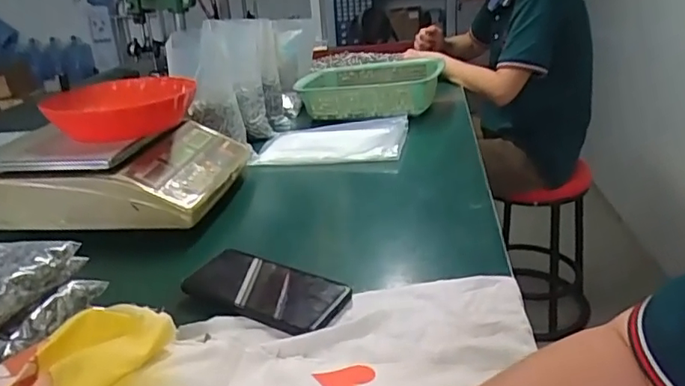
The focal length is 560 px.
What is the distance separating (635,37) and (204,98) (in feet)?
3.94

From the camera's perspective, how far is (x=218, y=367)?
43.0cm

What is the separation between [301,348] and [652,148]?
151.1 cm

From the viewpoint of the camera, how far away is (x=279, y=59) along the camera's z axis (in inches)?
49.94

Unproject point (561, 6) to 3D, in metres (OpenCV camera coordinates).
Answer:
(0.491, -0.418, 1.279)

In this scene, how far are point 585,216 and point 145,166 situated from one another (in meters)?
1.29

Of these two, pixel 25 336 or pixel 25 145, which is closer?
pixel 25 336

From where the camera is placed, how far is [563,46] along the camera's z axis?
1.28m

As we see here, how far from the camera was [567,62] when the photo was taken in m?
1.31

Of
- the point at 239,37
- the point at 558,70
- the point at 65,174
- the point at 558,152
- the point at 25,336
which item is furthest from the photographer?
the point at 558,152

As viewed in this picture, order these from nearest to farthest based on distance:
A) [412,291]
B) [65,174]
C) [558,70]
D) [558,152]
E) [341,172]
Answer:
[412,291] < [65,174] < [341,172] < [558,70] < [558,152]

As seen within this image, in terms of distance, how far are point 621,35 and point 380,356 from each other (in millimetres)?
1364

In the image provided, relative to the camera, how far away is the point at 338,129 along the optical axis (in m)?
1.04

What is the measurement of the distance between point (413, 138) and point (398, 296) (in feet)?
1.74

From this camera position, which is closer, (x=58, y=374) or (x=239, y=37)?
(x=58, y=374)

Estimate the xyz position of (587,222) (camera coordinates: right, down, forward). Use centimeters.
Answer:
(69.0, 8.5, 161.4)

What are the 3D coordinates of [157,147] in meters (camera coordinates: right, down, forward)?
(-0.252, -0.062, 0.757)

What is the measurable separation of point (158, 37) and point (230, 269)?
1.27 m

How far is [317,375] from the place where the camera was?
0.44 meters

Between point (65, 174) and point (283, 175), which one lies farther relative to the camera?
point (283, 175)

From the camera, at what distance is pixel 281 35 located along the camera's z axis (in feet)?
4.01

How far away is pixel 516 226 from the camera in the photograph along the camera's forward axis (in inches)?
73.90

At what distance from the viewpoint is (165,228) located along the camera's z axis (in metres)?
0.69
